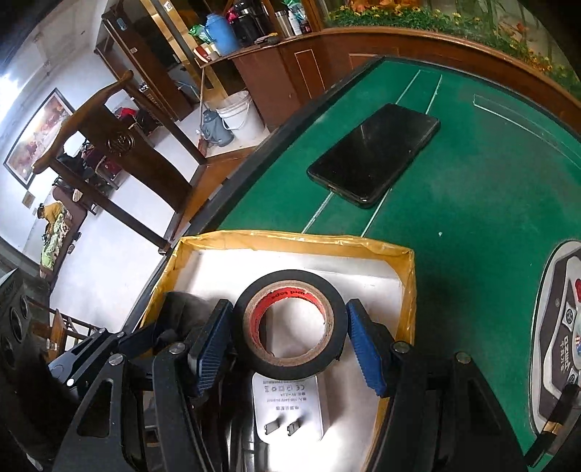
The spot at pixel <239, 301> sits 4.7 inches from the camera.
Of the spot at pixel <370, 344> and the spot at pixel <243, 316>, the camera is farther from the spot at pixel <243, 316>.
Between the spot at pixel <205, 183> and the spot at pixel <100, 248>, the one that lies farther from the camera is the spot at pixel <100, 248>.
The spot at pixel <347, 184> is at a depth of 7.2 inches.
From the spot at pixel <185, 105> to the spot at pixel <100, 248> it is 90.8 inches.
